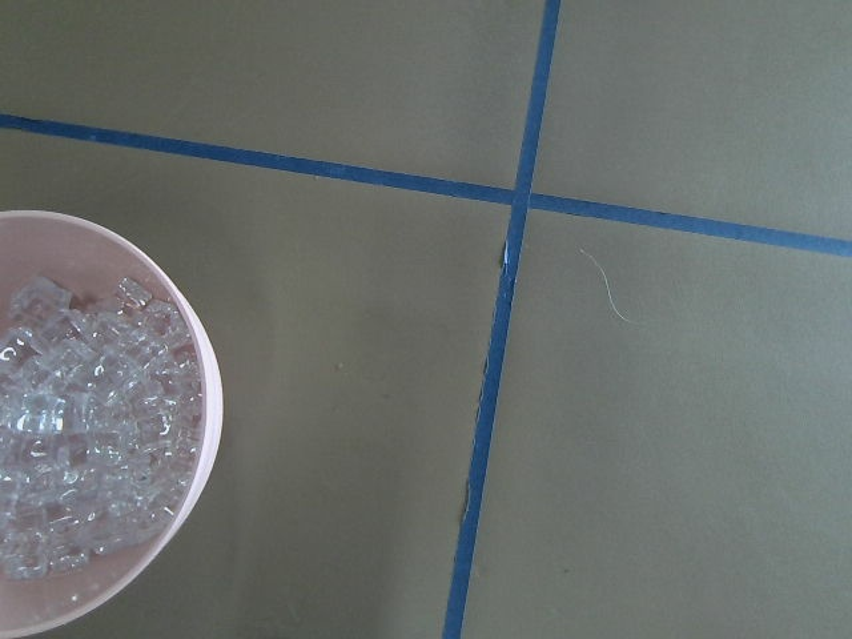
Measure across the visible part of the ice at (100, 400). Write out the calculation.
Actual size ≈ 14.3 cm
Edge pixels: (100, 300), (100, 554)
Size in pixels = 554 - 300 = 254 px
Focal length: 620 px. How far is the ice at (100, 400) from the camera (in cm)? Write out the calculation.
Distance from the camera = focal length * actual size / size in pixels = 620 * 14.3 / 254 = 34.9 cm
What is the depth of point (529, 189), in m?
0.399
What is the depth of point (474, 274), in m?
0.392
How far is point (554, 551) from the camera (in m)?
0.366
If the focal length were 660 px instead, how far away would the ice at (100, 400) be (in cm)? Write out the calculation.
Distance from the camera = focal length * actual size / size in pixels = 660 * 14.3 / 254 = 37.2 cm
